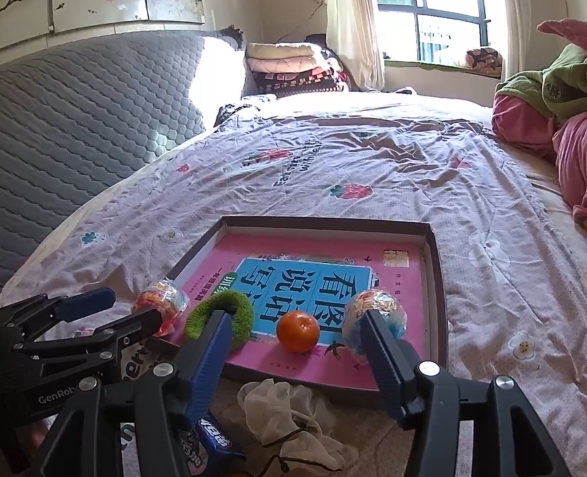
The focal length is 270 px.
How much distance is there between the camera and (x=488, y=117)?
851 millimetres

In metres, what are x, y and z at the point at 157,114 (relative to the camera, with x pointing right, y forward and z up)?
(-0.551, 0.929, 0.507)

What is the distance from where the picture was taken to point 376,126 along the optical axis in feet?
2.533

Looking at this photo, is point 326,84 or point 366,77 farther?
point 366,77

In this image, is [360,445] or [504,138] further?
[504,138]

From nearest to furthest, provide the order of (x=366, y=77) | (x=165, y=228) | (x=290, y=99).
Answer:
(x=165, y=228) < (x=290, y=99) < (x=366, y=77)

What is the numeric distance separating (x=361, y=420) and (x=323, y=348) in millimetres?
77

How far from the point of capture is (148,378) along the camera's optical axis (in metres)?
0.070

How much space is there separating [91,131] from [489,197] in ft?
3.518

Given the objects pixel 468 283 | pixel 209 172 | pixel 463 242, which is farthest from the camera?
pixel 209 172

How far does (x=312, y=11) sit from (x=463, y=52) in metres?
1.568

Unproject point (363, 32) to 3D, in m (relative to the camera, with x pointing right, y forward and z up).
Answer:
(0.629, 1.915, 1.893)

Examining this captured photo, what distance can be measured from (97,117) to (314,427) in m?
0.991

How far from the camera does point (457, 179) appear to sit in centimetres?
46.3

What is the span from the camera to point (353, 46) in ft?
6.622

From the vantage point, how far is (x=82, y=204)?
639 mm

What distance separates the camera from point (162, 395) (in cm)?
6.4

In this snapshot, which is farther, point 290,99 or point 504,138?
point 290,99

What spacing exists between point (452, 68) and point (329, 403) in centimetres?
301.6

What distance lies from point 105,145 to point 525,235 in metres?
1.101

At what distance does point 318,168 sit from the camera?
56.6cm

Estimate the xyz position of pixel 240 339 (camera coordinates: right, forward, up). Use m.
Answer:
(-0.050, 0.240, -0.094)

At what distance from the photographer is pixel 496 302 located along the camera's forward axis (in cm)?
22.6
